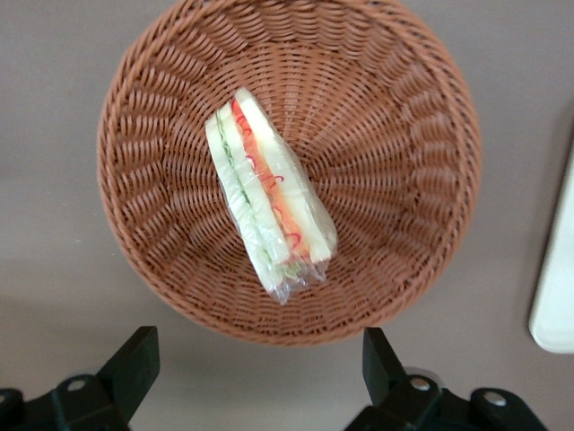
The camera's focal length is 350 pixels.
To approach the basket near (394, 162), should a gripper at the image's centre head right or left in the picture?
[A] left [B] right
B

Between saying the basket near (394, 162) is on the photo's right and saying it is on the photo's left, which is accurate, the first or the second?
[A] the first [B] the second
A

